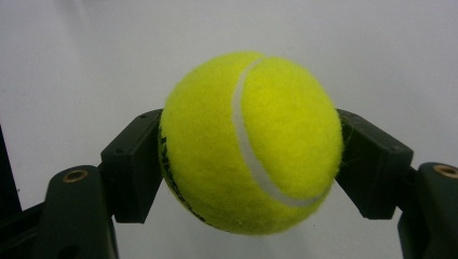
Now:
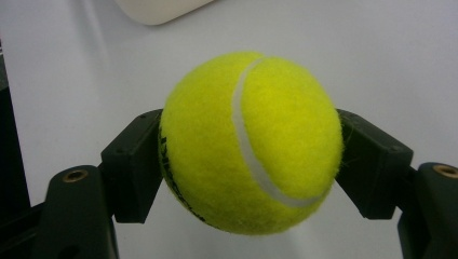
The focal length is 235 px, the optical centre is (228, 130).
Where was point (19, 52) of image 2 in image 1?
out of view
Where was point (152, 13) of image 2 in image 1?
out of view
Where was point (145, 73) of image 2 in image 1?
[127, 32]
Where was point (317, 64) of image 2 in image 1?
[304, 12]
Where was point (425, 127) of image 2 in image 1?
[417, 68]
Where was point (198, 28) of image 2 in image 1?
out of view
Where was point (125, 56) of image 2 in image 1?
[106, 16]
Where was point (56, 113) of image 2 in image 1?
[35, 78]
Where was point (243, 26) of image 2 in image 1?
out of view
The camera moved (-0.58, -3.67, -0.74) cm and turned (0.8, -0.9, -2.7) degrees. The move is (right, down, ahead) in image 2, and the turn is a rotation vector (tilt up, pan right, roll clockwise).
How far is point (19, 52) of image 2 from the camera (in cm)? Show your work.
In image 1: out of view, so can't triangulate
Depth by eye ≈ 24.5 cm
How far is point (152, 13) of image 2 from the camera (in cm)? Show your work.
In image 1: out of view, so can't triangulate
Depth by eye ≈ 21.3 cm
